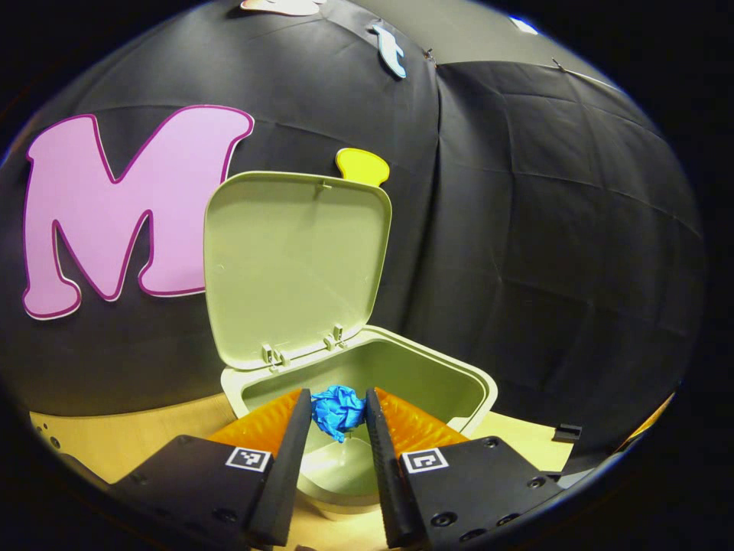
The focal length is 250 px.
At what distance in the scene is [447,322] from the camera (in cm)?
75.4

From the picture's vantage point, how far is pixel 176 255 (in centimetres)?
23.8

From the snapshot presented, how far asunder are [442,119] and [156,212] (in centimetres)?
88.9

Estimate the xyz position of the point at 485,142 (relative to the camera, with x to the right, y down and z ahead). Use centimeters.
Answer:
(43.1, -52.4, 66.7)

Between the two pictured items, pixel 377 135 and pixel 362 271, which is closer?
pixel 362 271

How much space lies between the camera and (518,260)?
2.145 ft

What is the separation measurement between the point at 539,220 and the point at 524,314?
0.328 metres

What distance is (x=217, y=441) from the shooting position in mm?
63

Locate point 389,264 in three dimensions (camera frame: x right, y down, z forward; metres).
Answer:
(0.059, -0.033, 0.630)

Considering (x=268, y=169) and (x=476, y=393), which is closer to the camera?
(x=476, y=393)

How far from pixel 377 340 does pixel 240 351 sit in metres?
0.151

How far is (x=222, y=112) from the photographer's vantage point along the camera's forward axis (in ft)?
0.714

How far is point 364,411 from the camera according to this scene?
0.413 feet

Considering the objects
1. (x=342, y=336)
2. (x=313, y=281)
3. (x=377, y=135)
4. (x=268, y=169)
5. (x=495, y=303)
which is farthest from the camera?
(x=495, y=303)

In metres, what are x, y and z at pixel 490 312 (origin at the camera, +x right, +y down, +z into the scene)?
(0.394, 0.128, 0.700)

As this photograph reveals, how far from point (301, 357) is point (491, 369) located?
2.333ft

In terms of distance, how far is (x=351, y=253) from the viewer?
0.817 feet

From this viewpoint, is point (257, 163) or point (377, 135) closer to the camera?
point (257, 163)

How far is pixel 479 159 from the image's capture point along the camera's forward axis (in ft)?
2.254

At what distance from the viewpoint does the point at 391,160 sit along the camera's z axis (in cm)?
51.4

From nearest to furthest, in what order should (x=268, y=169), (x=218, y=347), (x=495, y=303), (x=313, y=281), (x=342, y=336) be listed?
(x=218, y=347) < (x=313, y=281) < (x=342, y=336) < (x=268, y=169) < (x=495, y=303)

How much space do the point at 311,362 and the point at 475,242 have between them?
0.661m

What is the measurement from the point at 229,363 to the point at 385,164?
51.2cm
